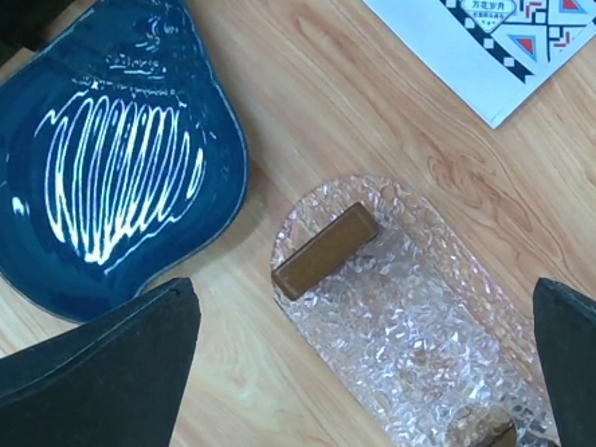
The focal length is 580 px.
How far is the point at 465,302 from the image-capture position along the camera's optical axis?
1.200 feet

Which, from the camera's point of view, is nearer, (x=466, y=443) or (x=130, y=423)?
(x=130, y=423)

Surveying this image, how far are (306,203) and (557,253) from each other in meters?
0.17

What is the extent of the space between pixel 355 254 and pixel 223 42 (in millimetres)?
168

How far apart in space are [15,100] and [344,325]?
23.4 centimetres

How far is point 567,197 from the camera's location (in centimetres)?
36.3

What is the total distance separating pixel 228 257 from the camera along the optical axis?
0.38 metres

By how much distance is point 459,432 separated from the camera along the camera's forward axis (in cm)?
34.6

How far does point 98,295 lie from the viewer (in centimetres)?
35.3

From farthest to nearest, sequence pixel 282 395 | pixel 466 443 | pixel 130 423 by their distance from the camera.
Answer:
pixel 282 395 > pixel 466 443 > pixel 130 423

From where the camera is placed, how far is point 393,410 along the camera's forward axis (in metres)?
0.36

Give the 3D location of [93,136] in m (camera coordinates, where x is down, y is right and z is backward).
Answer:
(-0.052, -0.120, -0.359)

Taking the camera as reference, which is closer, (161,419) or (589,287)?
(161,419)

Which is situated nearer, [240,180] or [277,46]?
[240,180]

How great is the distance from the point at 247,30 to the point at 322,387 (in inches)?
9.28

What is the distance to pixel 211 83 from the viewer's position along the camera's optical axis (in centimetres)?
34.9

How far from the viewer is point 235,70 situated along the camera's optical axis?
37.7cm

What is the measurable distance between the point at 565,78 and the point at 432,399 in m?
0.23

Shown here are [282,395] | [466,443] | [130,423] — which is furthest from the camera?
[282,395]

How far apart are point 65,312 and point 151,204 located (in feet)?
0.26

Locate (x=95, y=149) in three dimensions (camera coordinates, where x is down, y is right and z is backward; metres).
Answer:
(-0.044, -0.119, -0.359)

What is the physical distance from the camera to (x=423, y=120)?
1.211 feet

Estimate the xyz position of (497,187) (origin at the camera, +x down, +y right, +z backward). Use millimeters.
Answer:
(-24, 131, -366)
